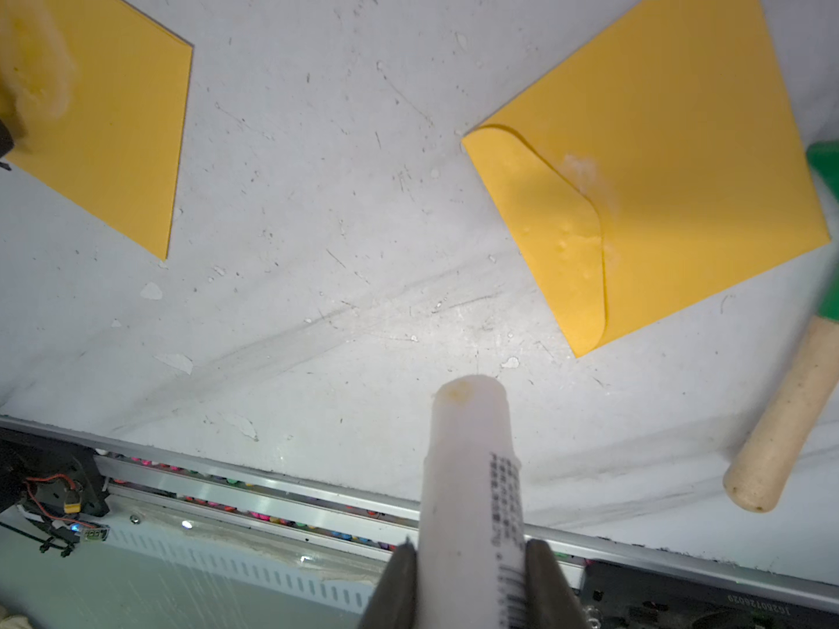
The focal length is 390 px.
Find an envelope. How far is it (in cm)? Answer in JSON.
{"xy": [643, 168], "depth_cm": 16.0}
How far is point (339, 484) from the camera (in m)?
0.278
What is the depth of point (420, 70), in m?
0.164
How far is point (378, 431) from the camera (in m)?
0.250
